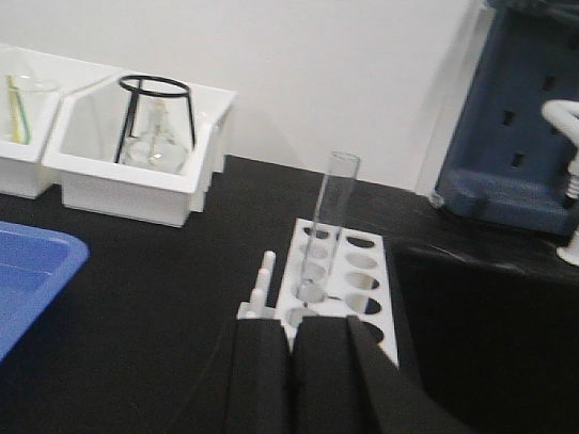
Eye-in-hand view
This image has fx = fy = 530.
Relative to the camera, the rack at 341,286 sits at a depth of 13.3 in.
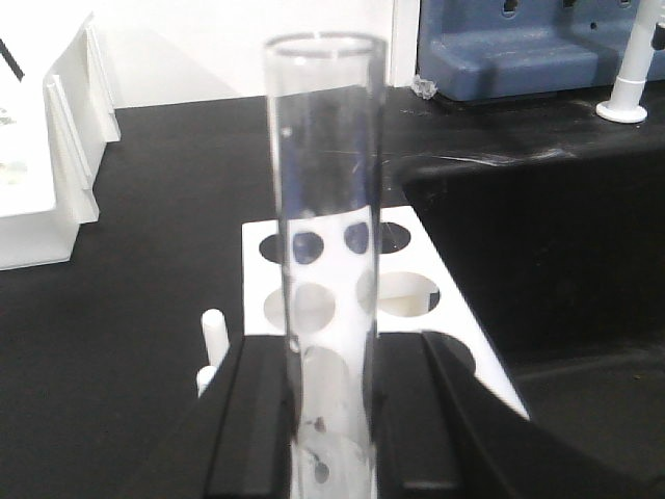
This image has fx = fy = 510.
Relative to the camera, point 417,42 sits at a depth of 22.3 in.
